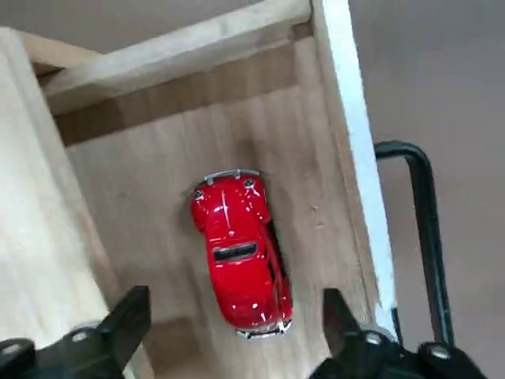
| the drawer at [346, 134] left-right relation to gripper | right |
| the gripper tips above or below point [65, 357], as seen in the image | above |
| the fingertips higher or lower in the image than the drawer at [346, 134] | lower |
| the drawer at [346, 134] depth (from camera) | 13.0 cm |
